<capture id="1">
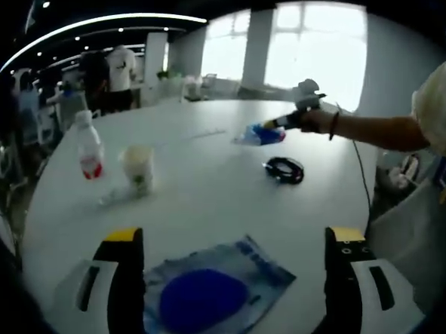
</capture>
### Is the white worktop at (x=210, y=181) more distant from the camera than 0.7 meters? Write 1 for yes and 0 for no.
0

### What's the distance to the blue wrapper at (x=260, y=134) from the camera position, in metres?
It's 0.415 meters away.

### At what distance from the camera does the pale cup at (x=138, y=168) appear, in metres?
I'd estimate 0.246 meters.

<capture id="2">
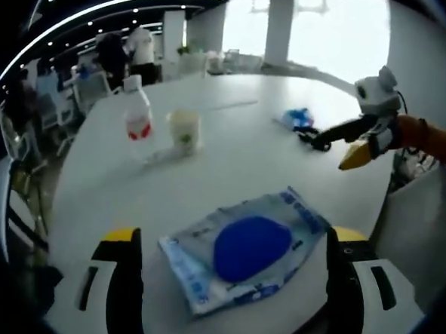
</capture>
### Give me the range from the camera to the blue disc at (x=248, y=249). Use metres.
Around 0.176 meters.

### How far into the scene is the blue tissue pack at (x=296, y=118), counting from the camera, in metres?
Maybe 0.444 meters.

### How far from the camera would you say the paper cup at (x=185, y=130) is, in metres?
That's 0.282 meters.

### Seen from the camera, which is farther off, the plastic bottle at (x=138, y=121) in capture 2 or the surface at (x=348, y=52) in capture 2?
The surface at (x=348, y=52) in capture 2.

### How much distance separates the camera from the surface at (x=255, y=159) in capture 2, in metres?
0.325 meters from the camera.

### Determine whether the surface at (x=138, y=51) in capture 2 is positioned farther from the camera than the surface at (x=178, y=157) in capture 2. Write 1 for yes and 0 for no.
1

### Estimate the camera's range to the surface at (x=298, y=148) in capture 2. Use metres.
That's 0.363 meters.

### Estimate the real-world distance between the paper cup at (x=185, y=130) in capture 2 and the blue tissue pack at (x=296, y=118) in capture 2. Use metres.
Approximately 0.349 meters.

